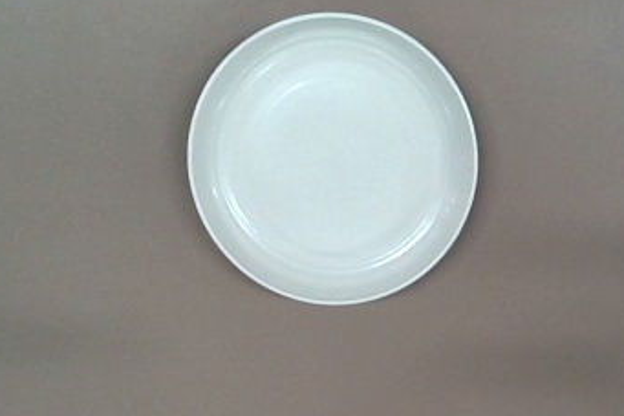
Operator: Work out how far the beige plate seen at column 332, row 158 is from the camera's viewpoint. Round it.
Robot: roughly 0.50 m
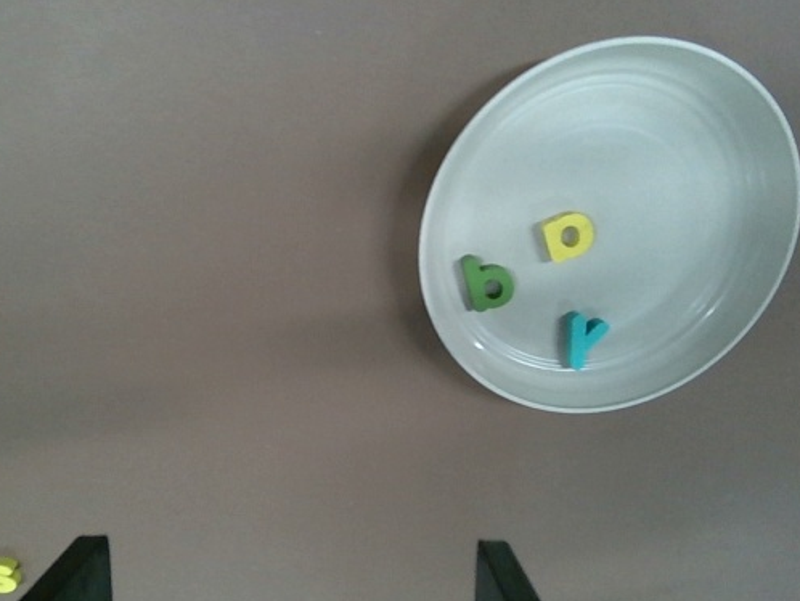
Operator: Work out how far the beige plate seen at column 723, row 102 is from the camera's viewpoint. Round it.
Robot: roughly 0.30 m
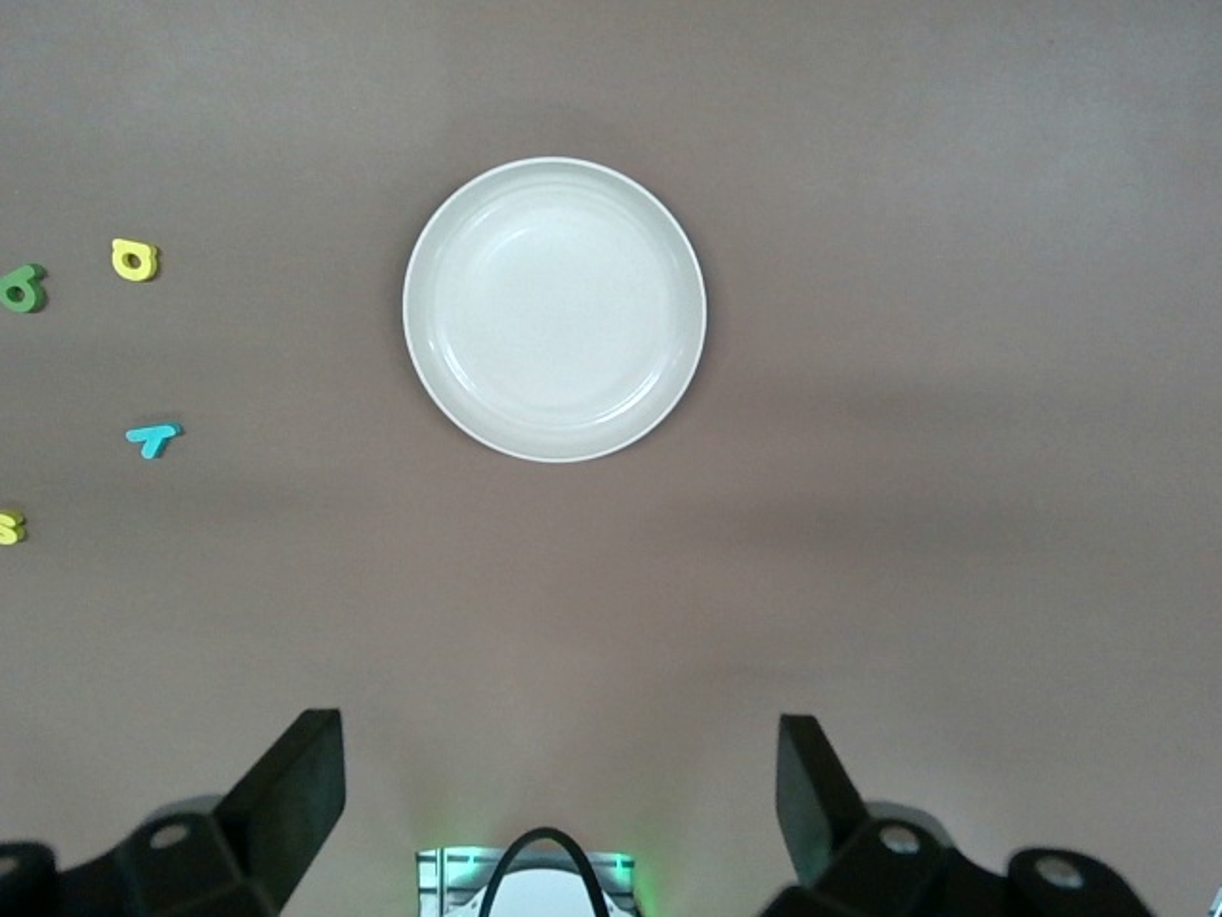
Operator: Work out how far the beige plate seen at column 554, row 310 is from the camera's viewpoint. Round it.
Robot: roughly 0.50 m
